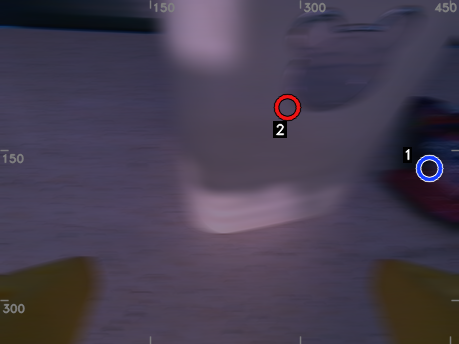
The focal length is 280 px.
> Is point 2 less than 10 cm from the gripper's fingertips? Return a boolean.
true
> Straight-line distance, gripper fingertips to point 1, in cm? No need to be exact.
around 17 cm
